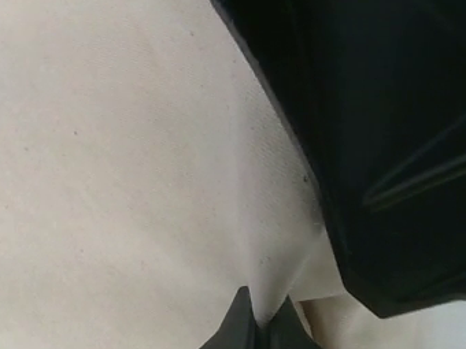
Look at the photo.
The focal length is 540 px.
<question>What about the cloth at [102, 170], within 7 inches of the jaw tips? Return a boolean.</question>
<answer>true</answer>
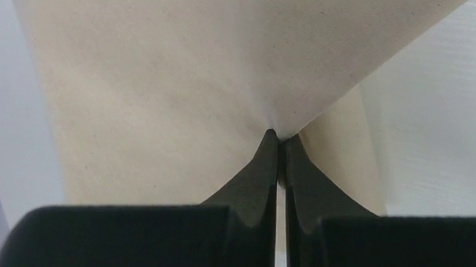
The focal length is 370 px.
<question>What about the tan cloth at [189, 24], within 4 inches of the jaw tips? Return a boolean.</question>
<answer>true</answer>
